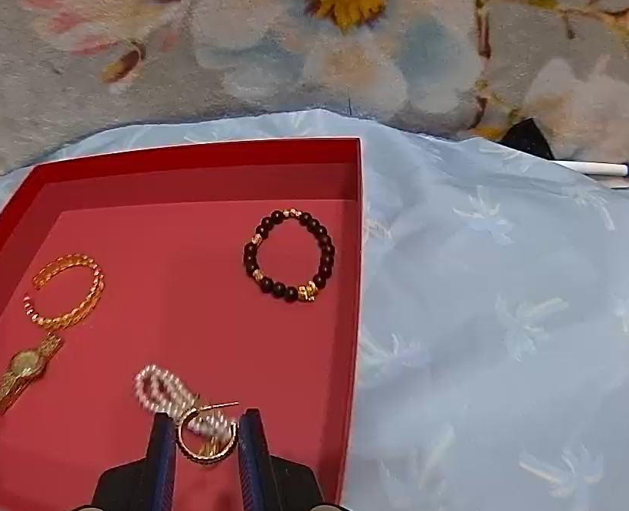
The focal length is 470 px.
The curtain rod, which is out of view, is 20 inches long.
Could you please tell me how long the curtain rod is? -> The curtain rod is 20 inches long.
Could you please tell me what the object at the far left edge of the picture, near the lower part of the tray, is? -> It is a gold watch.
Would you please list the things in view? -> Red tray, beaded bracelet, gold bangle, watch, pearl strand, hoop earring, gripper, pale blue cloth, floral fabric, white stick-like object.
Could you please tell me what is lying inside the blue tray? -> The tray is actually red, and it holds several pieces of jewellery.
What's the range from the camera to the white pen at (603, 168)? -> 0.361 m
